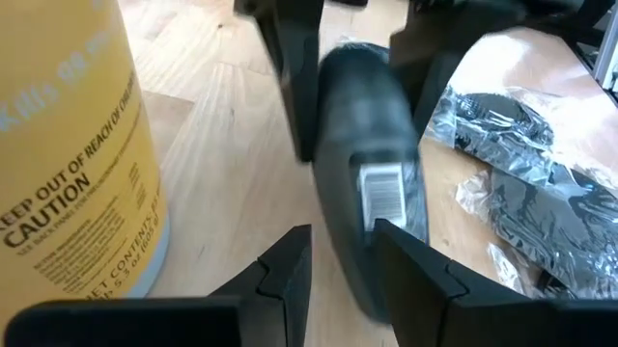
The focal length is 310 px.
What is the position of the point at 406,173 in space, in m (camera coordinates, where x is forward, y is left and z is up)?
(0.117, -0.035, 0.001)

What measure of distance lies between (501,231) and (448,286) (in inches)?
5.39

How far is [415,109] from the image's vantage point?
141 mm

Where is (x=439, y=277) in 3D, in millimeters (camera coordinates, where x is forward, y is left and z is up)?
(66, -27, -21)

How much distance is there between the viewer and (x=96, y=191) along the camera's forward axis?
6.8cm

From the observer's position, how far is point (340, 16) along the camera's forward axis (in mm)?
297

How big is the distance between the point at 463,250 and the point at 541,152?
106 millimetres

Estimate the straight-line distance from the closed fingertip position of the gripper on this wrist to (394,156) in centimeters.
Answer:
3.4

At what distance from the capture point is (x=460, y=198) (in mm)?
188

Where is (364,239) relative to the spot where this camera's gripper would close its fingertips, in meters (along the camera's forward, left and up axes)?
(0.003, -0.009, -0.004)

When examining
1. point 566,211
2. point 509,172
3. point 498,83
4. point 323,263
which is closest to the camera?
point 323,263

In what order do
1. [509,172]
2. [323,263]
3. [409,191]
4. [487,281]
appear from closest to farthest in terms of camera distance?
[487,281] < [409,191] < [323,263] < [509,172]

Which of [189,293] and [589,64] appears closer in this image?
[189,293]

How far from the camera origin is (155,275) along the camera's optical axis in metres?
0.11

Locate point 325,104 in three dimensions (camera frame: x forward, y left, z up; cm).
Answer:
(13.0, -0.6, 3.0)

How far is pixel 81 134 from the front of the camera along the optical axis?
0.197 ft

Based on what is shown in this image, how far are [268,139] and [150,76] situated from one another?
8.7cm

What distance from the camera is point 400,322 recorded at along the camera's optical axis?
0.08 m

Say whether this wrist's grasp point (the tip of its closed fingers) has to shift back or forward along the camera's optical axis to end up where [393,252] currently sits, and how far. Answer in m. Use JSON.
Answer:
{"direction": "back", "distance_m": 0.025}

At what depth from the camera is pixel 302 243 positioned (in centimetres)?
8.6

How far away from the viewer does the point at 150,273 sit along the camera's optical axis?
10.8 cm

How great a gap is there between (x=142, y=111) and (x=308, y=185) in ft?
0.32

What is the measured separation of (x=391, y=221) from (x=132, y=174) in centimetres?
8.4

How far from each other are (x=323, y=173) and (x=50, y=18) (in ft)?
0.30

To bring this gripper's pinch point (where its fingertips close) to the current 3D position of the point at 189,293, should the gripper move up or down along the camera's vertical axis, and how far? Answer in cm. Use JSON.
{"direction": "down", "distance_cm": 2.7}

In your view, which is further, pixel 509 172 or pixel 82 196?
pixel 509 172

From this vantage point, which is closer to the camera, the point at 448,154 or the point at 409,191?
the point at 409,191
